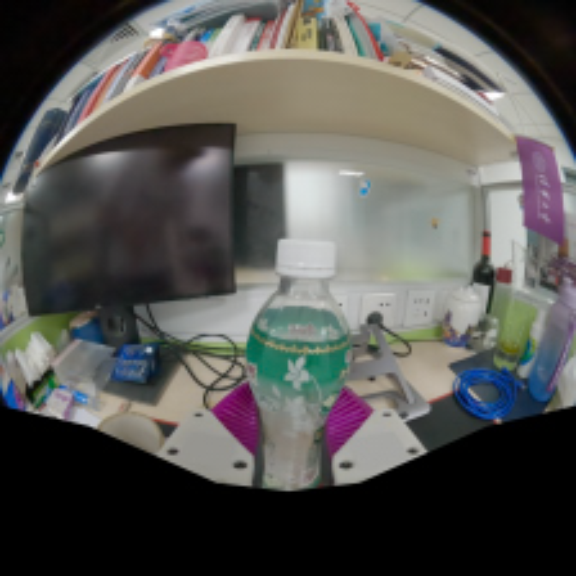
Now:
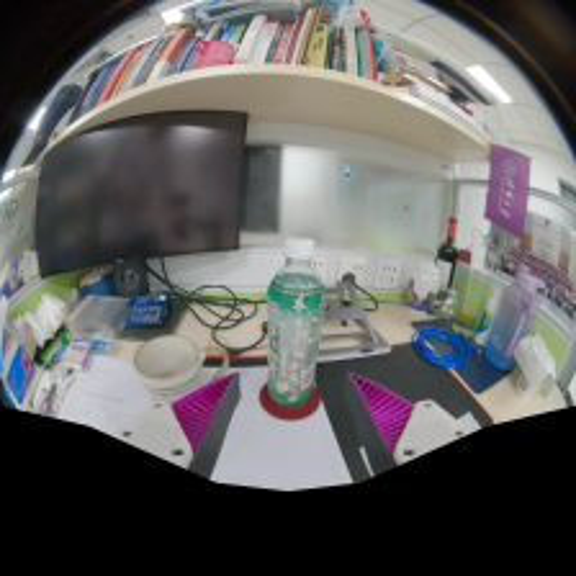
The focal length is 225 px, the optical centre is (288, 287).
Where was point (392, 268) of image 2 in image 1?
[424, 300]
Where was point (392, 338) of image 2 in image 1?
[429, 391]
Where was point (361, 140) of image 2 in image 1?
[374, 147]
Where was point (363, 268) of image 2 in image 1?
[391, 304]
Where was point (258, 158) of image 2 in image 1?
[256, 179]
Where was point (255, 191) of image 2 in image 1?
[254, 219]
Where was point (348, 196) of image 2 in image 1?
[367, 217]
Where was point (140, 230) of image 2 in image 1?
[117, 270]
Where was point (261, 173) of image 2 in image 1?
[259, 197]
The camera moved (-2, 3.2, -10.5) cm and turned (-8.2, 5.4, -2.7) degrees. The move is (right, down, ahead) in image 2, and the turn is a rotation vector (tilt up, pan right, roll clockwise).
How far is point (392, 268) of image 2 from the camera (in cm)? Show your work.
In image 1: (424, 300)
Lens distortion: too large to triangulate
Estimated depth ≈ 59.5 cm
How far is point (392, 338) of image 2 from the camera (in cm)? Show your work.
In image 1: (429, 391)
Lens distortion: too large to triangulate
Estimated depth ≈ 45.6 cm
